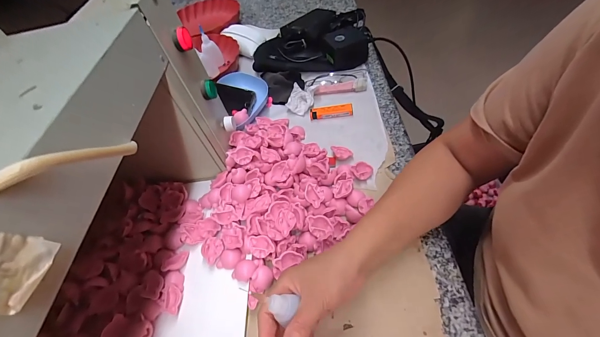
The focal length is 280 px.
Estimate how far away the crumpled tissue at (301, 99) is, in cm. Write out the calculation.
Edge pixels: (313, 85), (301, 116)
Actual span ≈ 6.7 cm
Span in the image = √((313 − 301)² + (116 − 85)²) = 33 px
Depth = focal length × actual span / span in the image = 280 × 6.7 / 33 = 56.8 cm
